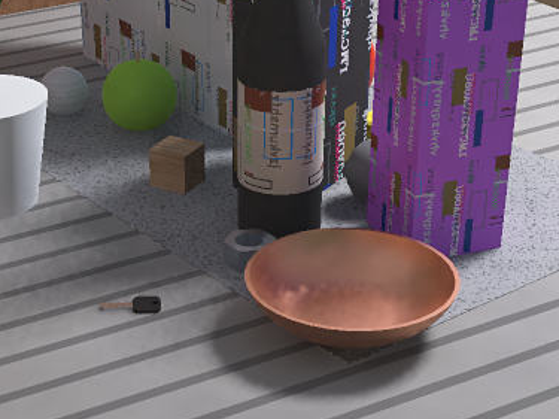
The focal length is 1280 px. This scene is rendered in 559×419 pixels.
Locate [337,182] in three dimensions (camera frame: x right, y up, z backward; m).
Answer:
(0.045, 0.021, -1.006)

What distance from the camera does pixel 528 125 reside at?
111.4cm

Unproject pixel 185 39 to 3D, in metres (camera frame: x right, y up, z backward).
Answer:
(-0.081, 0.145, -1.104)

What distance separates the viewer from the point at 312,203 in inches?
35.71

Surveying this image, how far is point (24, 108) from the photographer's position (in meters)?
0.916

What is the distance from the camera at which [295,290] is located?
0.838m

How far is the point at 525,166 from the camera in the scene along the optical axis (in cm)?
103.7

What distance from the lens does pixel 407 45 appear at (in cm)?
84.1

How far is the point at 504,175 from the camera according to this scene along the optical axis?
885mm

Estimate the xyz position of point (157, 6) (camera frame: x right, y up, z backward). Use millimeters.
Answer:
(-107, 178, -1128)

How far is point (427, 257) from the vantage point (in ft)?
2.751

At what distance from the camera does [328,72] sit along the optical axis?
0.950 m
